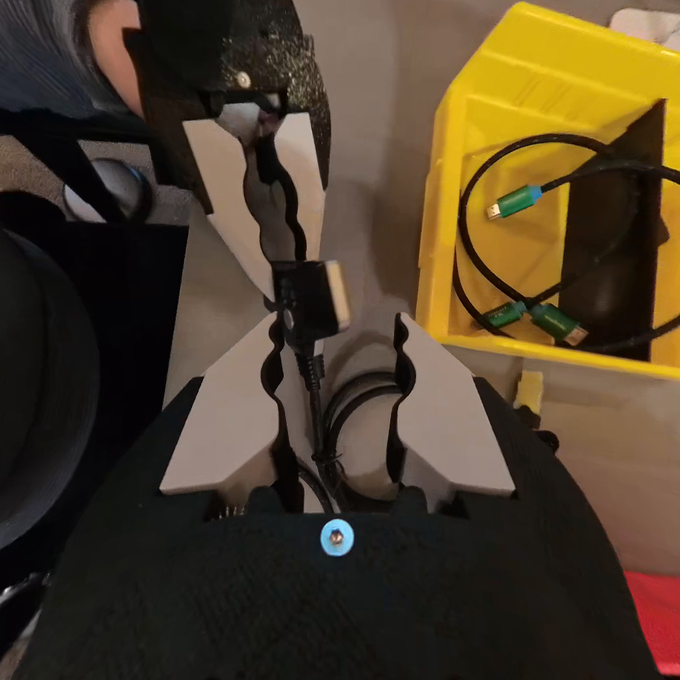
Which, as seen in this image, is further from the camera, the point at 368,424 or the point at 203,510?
the point at 368,424

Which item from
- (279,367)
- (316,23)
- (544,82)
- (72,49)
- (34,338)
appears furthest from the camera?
(316,23)

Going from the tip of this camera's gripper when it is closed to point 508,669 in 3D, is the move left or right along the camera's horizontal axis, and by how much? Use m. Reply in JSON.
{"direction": "right", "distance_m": 0.022}

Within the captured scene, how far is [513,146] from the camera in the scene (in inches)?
9.70

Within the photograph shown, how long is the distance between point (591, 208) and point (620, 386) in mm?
169

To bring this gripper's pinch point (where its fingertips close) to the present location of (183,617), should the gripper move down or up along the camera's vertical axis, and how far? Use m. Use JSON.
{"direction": "down", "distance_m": 0.054}

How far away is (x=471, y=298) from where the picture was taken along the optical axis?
0.259m

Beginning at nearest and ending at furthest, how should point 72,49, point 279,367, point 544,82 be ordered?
point 279,367
point 72,49
point 544,82

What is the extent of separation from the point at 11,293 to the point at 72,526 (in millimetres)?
247

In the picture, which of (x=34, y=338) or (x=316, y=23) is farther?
(x=316, y=23)

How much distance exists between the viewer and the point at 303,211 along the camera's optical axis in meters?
0.176

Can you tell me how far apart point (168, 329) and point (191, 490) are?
0.327 metres

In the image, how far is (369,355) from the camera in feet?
0.797

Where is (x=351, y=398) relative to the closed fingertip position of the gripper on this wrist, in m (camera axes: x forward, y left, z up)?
(0.083, -0.010, -0.062)

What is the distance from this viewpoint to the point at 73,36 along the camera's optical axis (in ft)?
0.518

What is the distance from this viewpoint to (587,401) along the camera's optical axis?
0.267 meters

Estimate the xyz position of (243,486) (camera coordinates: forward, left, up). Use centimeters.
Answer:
(6.5, 2.2, -3.4)

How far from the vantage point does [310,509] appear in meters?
0.223

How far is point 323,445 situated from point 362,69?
342 millimetres

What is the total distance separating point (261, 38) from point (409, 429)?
18.7 centimetres

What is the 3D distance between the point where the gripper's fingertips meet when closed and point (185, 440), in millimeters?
98

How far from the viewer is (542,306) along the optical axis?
231 mm

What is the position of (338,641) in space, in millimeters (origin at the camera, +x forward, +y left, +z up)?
(39, 0, -42)

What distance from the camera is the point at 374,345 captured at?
24.4cm

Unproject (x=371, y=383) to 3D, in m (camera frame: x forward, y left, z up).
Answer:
(0.240, -0.027, -0.037)

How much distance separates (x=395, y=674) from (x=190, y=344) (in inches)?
8.95

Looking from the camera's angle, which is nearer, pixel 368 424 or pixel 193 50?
pixel 193 50
